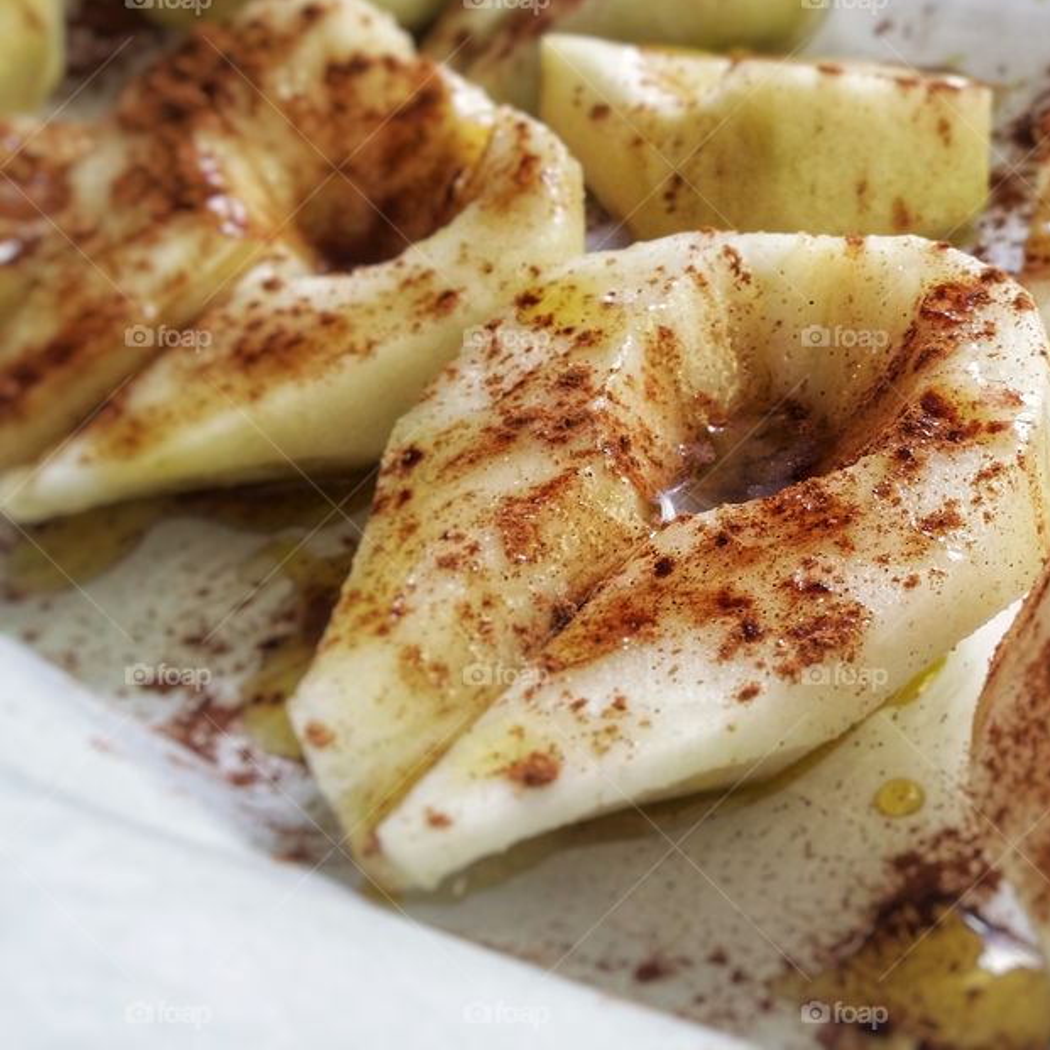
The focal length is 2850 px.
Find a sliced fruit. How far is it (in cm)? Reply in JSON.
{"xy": [651, 606], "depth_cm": 23.2}
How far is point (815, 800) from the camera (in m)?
0.239
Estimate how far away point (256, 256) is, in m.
0.277
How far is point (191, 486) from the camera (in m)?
0.270
